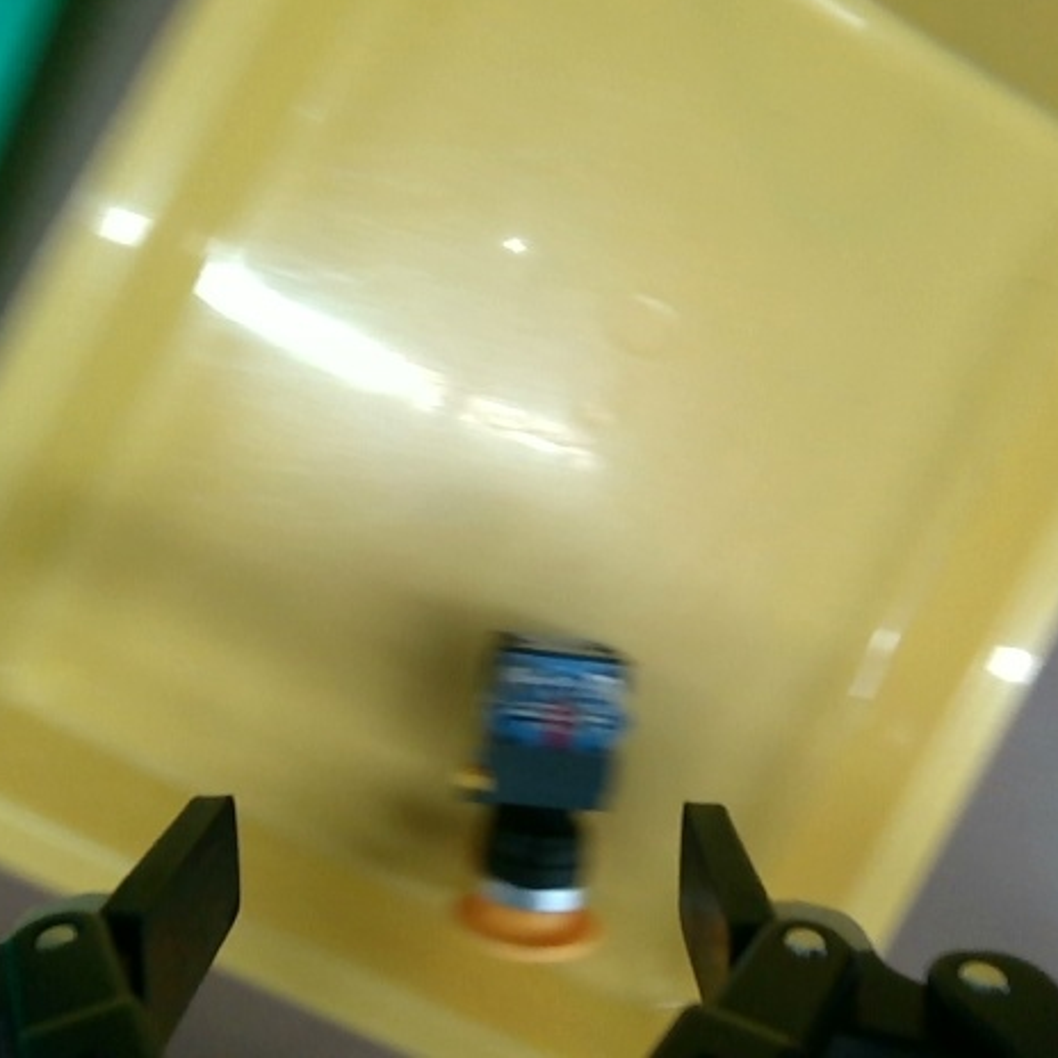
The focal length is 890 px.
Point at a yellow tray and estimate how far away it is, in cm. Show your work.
Location: (737, 327)
Opposite edges: (95, 165), (1034, 668)
Apparent span = √((1034 - 95)² + (668 - 165)²) = 1065 px
Actual span ≈ 26.9 cm
Distance from the camera = focal length · actual span / apparent span = 890 · 26.9 / 1065 = 22.5 cm
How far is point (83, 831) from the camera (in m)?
0.218
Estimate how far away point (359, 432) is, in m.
0.239
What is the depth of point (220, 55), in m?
0.204
